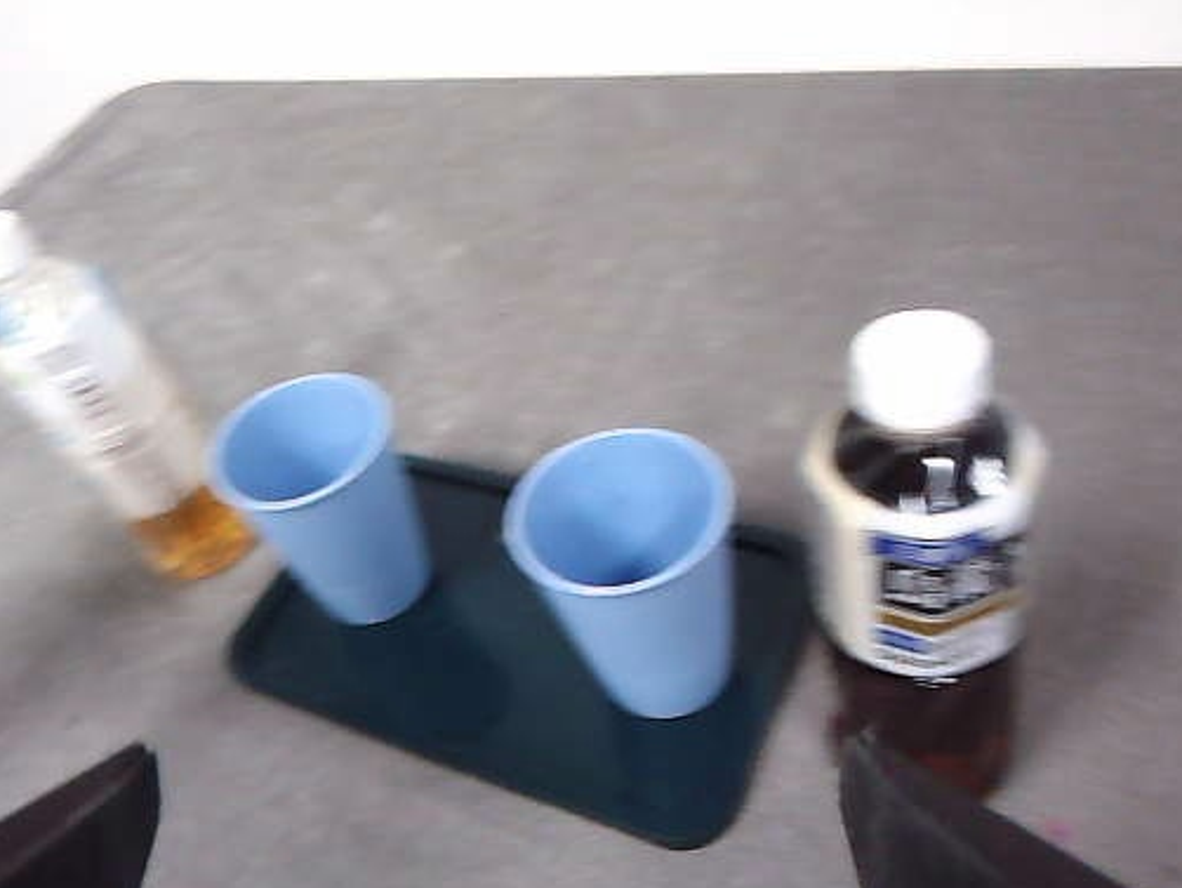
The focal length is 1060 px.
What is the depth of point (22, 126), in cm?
110.5
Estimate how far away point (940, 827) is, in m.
0.098
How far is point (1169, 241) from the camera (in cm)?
56.1
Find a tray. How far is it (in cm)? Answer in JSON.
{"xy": [472, 681], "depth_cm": 49.0}
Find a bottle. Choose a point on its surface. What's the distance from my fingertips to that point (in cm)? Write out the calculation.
Where the fingertips would meet: pixel (507, 774), depth ≈ 12.3 cm
Bottle: pixel (52, 335), depth ≈ 45.4 cm
Ahead = object depth − fingertip depth = 45.4 − 12.3 = 33.1 cm
Right of the fingertips ≈ -19.1 cm
Down from the fingertips ≈ -10.8 cm
Distance = √(ahead² + right² + down²) = √(33.1² + (-19.1)² + (-10.8)²) = 39.7 cm
